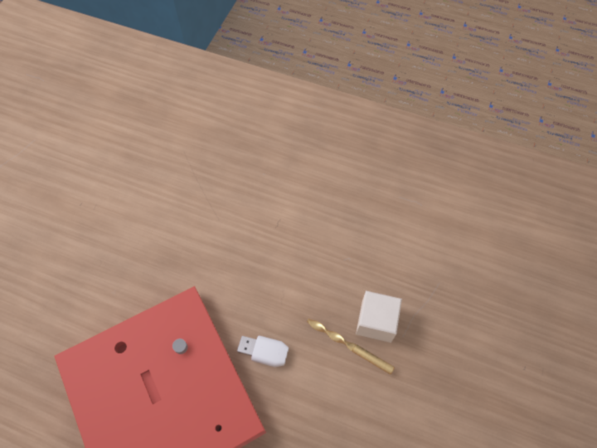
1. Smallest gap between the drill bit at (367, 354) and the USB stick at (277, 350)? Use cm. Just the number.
2.3
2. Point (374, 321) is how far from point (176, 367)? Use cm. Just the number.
14.5
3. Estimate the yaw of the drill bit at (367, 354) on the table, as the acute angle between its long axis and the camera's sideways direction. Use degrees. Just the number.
32
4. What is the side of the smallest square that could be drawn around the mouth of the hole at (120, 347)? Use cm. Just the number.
0.9
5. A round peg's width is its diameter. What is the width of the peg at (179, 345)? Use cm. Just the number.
1.0
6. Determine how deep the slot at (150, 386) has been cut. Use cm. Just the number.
0.3
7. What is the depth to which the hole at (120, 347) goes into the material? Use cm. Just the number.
0.8
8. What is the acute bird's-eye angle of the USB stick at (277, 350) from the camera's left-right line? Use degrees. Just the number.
15
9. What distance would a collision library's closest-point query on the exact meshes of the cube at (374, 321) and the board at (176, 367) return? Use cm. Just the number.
9.2
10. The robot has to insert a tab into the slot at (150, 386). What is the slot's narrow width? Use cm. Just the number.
0.7
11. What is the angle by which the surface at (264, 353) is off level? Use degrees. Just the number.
1
